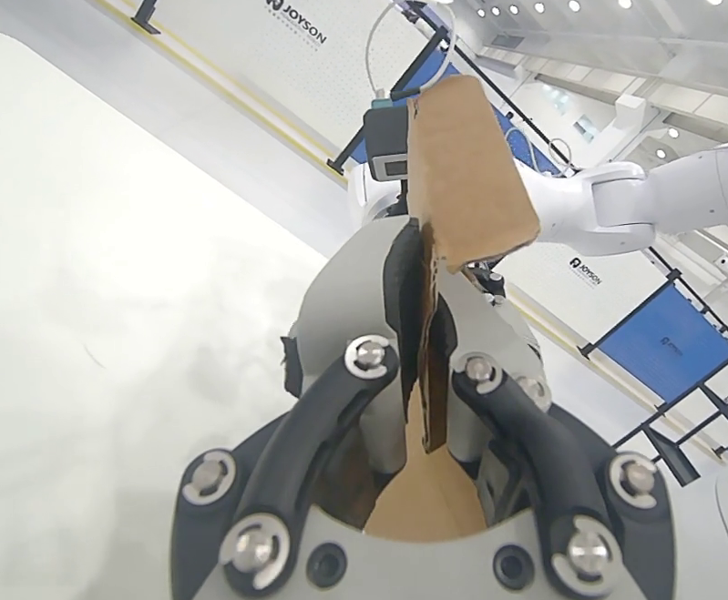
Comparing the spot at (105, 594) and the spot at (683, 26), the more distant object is the spot at (683, 26).
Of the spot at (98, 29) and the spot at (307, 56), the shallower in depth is the spot at (98, 29).
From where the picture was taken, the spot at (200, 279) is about 0.4 meters away.
